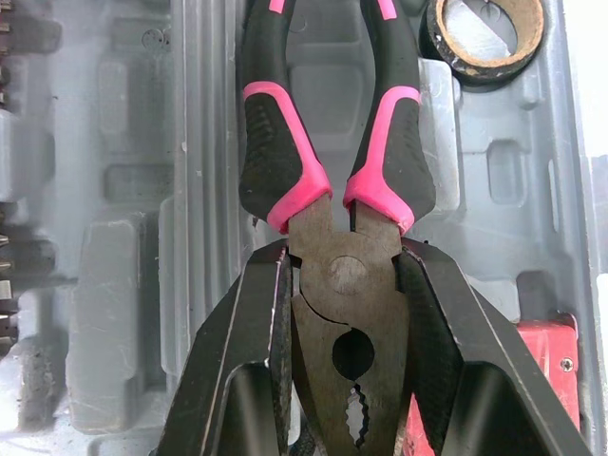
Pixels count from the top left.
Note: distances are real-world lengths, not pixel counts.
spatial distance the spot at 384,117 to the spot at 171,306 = 8.1 centimetres
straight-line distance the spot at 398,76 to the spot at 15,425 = 14.8 centimetres
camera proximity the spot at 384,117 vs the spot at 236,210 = the spot at 384,117
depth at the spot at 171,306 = 11.2 centimetres
